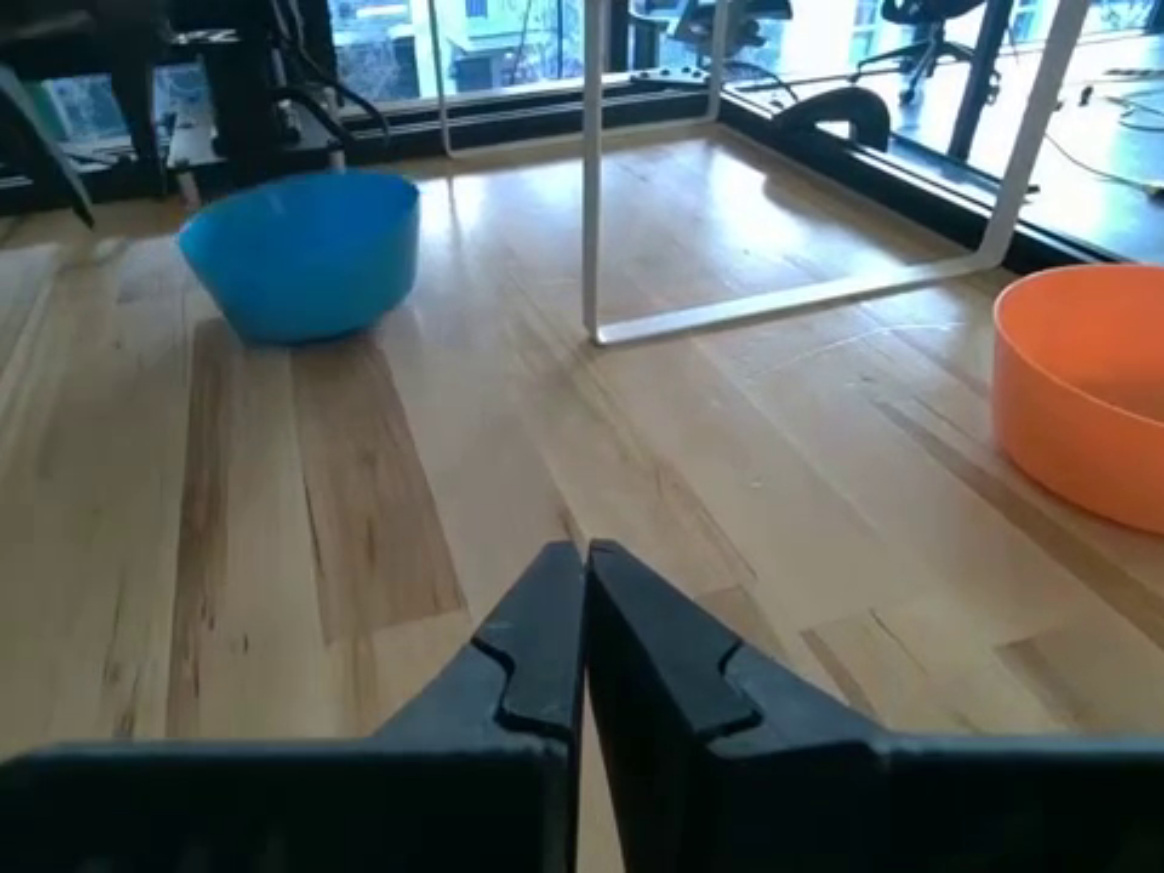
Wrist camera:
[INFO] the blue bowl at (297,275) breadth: 99 mm.
